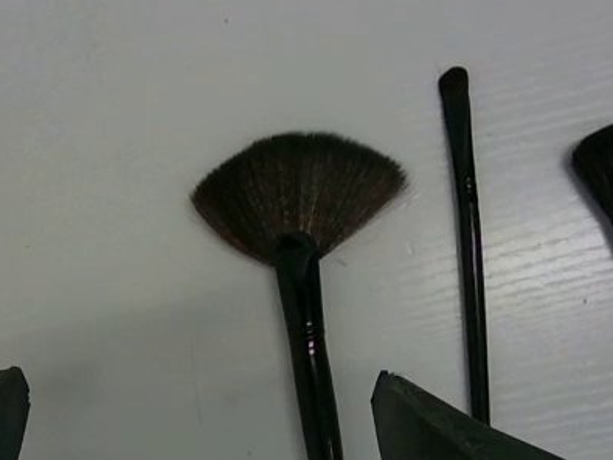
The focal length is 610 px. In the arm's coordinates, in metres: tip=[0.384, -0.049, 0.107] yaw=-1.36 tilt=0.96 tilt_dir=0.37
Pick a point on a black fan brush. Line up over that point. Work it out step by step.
Black fan brush: pixel (298, 191)
Where the gripper would land: (261, 371)
Error right in the image ~ 0.017 m
Error up in the image ~ 0.069 m
Image right, in the arm's axes = (cos(yaw), sin(yaw)) = (cos(-1.36), sin(-1.36)) = (0.209, -0.978)
Image up, in the arm's axes = (-sin(yaw), cos(yaw)) = (0.978, 0.209)
Move = error right * image right + error up * image up = 0.017 * (0.209, -0.978) + 0.069 * (0.978, 0.209) = (0.071, -0.002) m
Target = tip + move = (0.384, -0.049) + (0.071, -0.002) = (0.455, -0.051) m
Length of the move = sqrt(0.071**2 + (-0.002)**2) = 0.071 m
Lined up before moving (within 0.02 m)? 0.071 >= 0.02, so no
